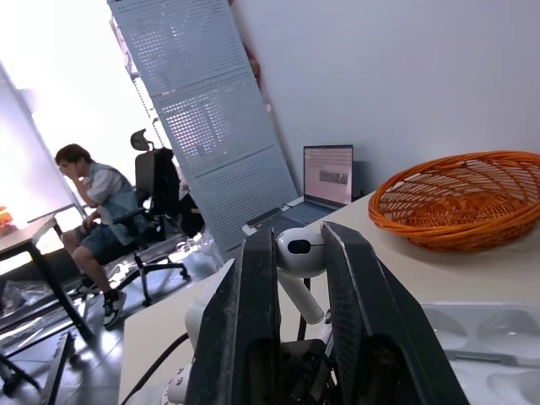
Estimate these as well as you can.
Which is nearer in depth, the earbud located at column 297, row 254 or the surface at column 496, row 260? The earbud located at column 297, row 254.
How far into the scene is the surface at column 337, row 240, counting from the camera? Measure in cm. 8.5 cm.
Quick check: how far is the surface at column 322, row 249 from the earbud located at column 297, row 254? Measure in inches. 0.3 in.
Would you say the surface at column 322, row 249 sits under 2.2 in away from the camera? Nope.
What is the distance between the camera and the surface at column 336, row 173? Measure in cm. 108.7 cm.
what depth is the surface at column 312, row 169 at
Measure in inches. 49.1 in.
